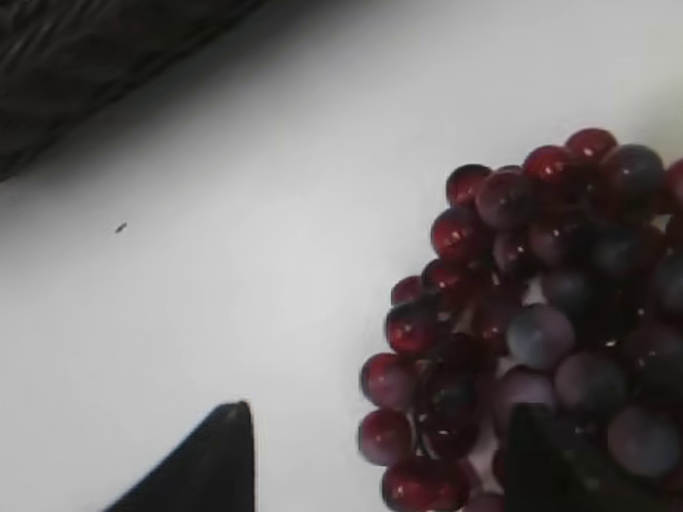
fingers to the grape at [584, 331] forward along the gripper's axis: 4.1 in
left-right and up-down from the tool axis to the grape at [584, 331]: 2.6 in to the right; 1.1 in down
